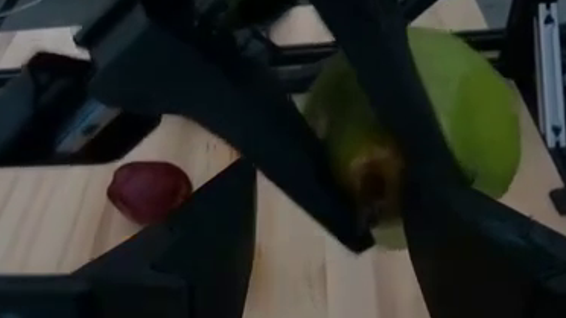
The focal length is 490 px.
Approach-axis distance from fingertips to the dark red apple near <148, 189>, please.
Options: 308 mm | 195 mm | 123 mm
308 mm

Is the pear near <469, 93> less than 80 mm from the gripper's fingertips?
Options: Yes | No
Yes

sideways + vertical offset from gripper axis to the dark red apple near <148, 189>
Options: left by 146 mm and up by 181 mm | right by 146 mm and up by 181 mm | left by 146 mm and down by 181 mm | right by 146 mm and down by 181 mm
left by 146 mm and down by 181 mm

